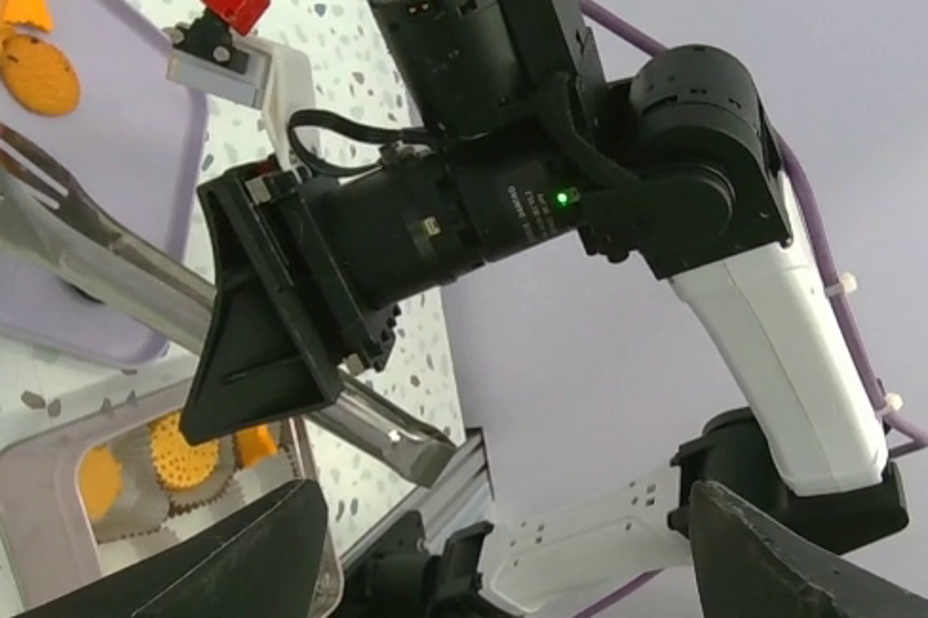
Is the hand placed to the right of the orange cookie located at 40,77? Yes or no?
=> Yes
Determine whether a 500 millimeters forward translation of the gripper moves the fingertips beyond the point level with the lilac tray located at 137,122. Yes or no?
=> Yes
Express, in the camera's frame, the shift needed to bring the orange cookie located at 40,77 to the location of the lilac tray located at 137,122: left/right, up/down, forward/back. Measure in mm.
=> Right by 15 millimeters; down by 2 millimeters; forward by 68 millimeters
